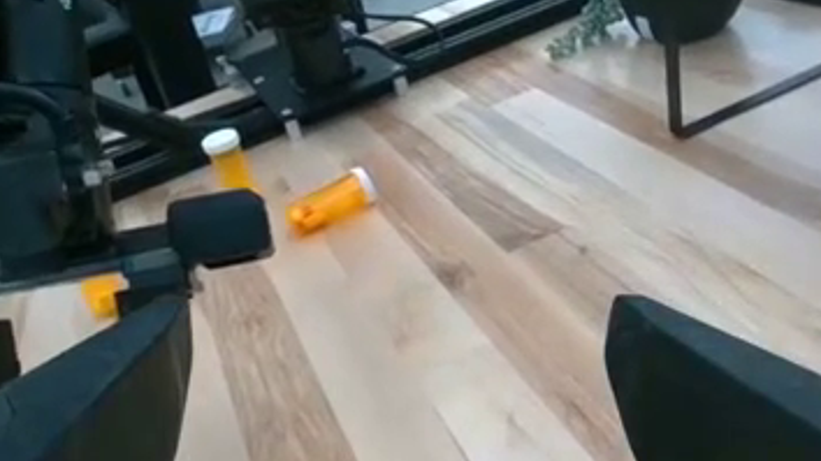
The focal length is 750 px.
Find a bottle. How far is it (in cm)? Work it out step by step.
Location: (346, 195)
Edges: (291, 221), (372, 181)
Size in pixels = √((372 − 291)² + (221 − 181)²) = 90 px
Real size ≈ 6.3 cm
Depth = focal length × real size / size in pixels = 750 × 6.3 / 90 = 52.5 cm
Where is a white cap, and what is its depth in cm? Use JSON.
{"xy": [221, 140], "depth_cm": 55.7}
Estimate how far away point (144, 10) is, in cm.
101.6
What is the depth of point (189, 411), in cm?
40.4
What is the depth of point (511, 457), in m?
0.320
